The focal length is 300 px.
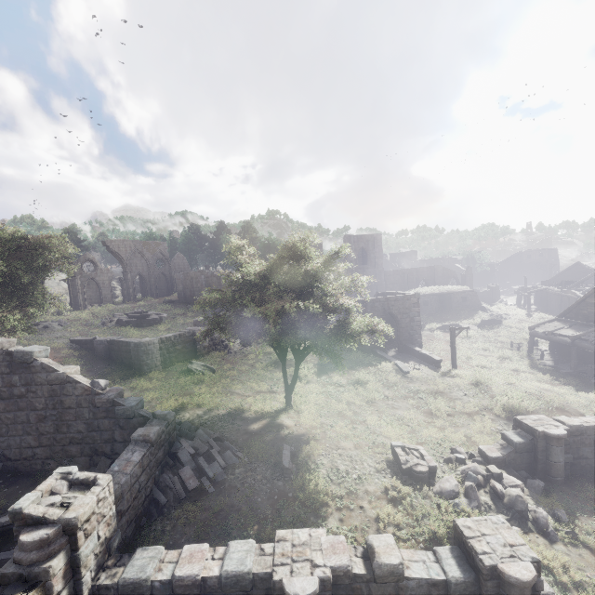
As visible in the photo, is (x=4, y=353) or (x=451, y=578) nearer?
(x=451, y=578)

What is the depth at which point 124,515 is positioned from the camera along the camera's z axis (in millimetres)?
8461

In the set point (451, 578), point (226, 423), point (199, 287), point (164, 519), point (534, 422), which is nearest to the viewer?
point (451, 578)

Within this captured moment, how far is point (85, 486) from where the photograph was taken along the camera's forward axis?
7.28 m

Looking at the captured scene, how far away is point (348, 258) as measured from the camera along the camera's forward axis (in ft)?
154

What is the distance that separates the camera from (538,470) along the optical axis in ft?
38.4

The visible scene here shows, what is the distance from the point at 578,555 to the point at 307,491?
26.3 feet

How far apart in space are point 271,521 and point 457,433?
970 centimetres

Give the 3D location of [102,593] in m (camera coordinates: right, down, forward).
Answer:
(-4.32, 6.57, 6.61)

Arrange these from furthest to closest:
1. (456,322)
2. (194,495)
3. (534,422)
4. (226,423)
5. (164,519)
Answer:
1. (456,322)
2. (226,423)
3. (534,422)
4. (194,495)
5. (164,519)

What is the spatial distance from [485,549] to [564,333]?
78.2 ft

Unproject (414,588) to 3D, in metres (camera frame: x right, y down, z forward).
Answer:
(2.65, 6.60, 6.76)

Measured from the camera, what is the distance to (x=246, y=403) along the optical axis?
17.3 m

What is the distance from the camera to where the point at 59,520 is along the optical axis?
6207 millimetres

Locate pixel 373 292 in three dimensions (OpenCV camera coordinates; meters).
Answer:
(12.22, -0.82, 47.97)

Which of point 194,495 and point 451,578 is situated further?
point 194,495

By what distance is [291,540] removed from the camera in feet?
24.2

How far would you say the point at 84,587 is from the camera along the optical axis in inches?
251

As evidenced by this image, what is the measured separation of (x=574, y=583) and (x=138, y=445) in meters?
13.0

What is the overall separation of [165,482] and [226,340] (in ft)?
59.3

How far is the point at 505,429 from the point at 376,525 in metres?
9.87

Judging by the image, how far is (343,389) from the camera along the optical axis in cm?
1962

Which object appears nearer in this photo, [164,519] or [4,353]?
[164,519]
